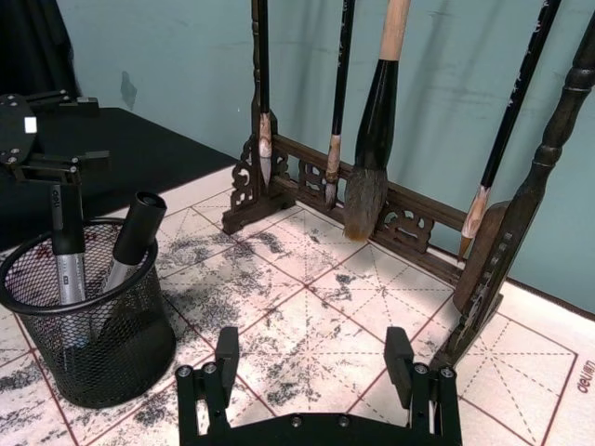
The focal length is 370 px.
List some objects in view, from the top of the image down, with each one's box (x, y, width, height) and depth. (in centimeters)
dark wooden brush stand: [222, 0, 373, 367]; 29.1 cm
calligraphy brush: [458, 0, 103, 261]; 23.7 cm
calligraphy brush: [344, 0, 66, 241]; 27.3 cm
calligraphy brush: [325, 0, 30, 209]; 26.1 cm
calligraphy brush: [258, 0, 14, 188]; 35.7 cm
black and silver marker: [50, 185, 38, 168]; 23.9 cm
black and silver marker: [93, 191, 74, 144]; 22.5 cm
black mesh pen holder: [0, 218, 176, 190]; 21.9 cm

